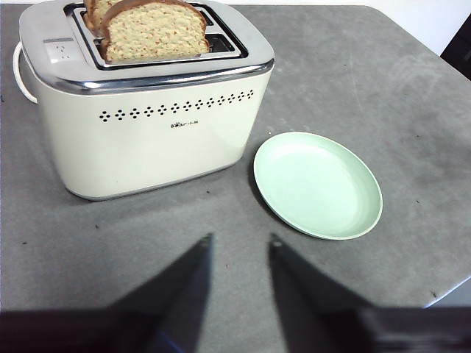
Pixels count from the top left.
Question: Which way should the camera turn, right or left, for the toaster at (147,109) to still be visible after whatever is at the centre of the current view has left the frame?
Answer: left

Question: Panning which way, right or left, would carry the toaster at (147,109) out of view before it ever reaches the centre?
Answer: right

